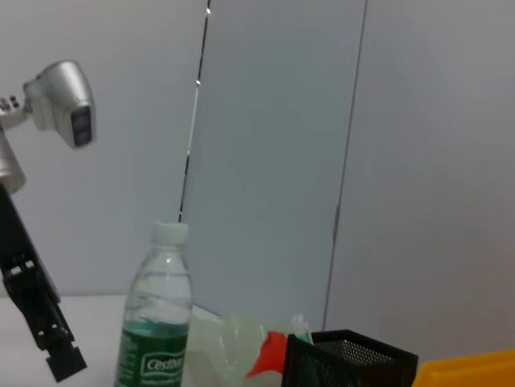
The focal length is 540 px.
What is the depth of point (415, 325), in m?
0.61
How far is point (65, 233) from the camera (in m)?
0.90
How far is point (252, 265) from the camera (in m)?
0.85
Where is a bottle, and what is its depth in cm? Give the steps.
Location: (158, 302)
Endpoints: (126, 301), (191, 311)
Span in the image = sqrt((191 - 126)**2 + (311 - 301)**2) = 66 px
Physical span ~ 5.7 cm
Distance from the camera = focal length * physical span / span in the image = 540 * 5.7 / 66 = 46.6 cm
